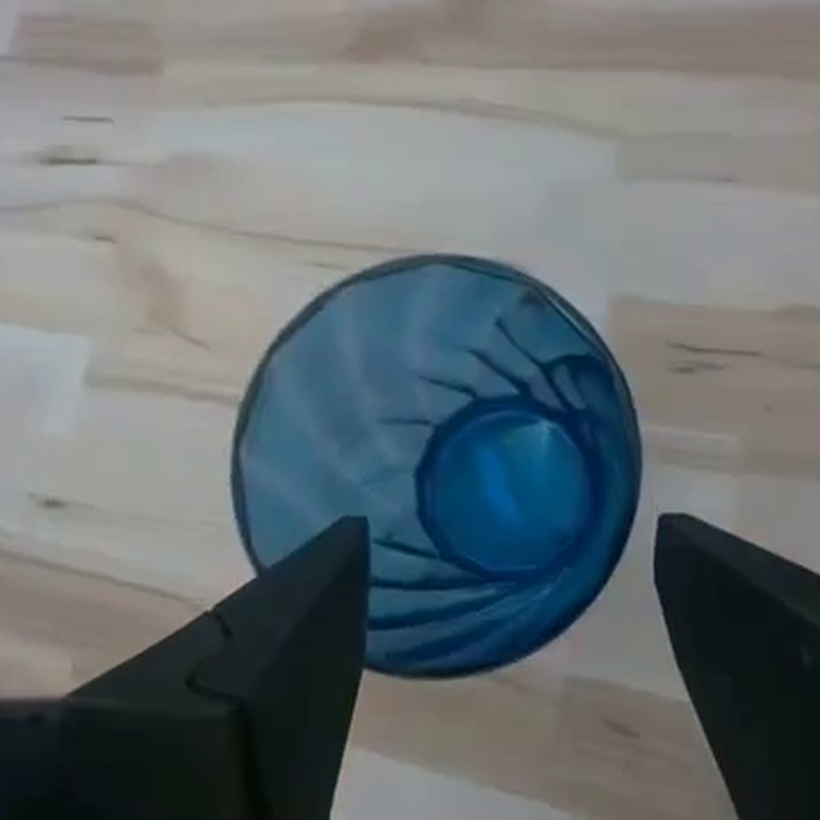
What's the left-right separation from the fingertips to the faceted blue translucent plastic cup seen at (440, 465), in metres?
Approximately 0.011m left.
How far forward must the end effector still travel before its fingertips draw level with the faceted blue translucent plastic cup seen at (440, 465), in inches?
Around 1.9in to go.
